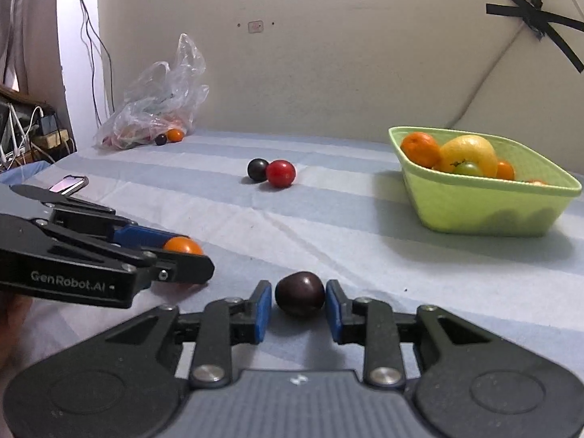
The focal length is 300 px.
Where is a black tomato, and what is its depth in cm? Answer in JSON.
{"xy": [257, 168], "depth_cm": 31.7}
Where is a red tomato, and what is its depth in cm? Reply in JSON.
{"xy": [280, 173], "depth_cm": 29.5}
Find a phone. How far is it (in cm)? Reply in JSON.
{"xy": [69, 183], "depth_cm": 36.0}
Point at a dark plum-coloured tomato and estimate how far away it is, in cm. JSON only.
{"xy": [300, 294], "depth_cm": 13.3}
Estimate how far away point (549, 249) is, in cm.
17.9
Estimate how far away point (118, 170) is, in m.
0.41
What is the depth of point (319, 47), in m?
0.46
